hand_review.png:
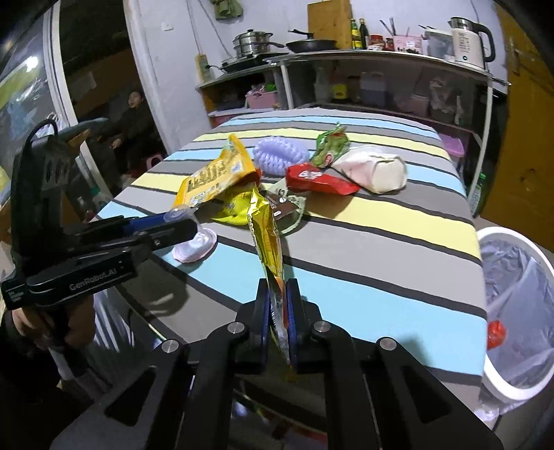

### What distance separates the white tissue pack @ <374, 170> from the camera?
0.191 m.

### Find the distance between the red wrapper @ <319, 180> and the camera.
0.194 m.

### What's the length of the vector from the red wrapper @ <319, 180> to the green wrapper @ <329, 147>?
0.081 m.

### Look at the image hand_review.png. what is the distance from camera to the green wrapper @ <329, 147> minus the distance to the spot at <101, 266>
0.157 m.

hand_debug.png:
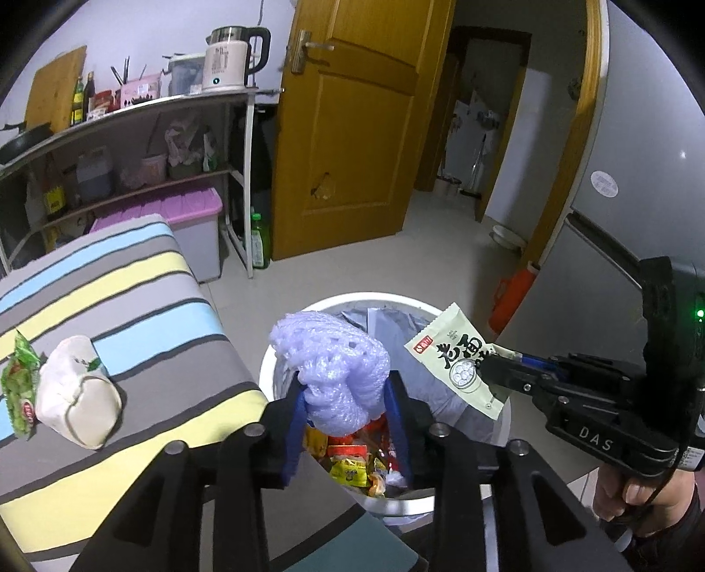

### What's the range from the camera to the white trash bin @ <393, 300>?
0.324 m.

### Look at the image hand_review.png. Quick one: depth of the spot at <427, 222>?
0.164 m.

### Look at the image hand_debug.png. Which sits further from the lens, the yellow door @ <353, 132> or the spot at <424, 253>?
The spot at <424, 253>.

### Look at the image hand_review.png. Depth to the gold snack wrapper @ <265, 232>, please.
0.131 m.

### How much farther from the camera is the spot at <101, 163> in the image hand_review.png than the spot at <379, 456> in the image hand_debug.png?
1.050 m.

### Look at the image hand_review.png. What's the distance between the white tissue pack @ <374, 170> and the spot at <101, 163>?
2.134 m.

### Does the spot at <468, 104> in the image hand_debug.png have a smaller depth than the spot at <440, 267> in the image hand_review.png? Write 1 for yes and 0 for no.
0

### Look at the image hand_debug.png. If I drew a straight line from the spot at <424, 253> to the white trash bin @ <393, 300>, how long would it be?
1.263 m.

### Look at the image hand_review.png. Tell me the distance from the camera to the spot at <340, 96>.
1.054 m.

